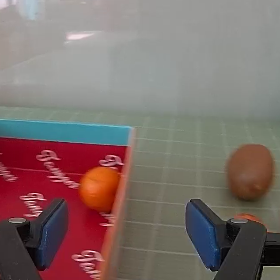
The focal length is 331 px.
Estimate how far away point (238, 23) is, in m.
0.465
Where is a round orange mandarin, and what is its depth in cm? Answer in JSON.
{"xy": [99, 188], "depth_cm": 26.1}
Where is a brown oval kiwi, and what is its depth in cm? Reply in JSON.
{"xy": [251, 178], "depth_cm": 27.3}
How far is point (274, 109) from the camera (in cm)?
49.5
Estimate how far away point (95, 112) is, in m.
0.514
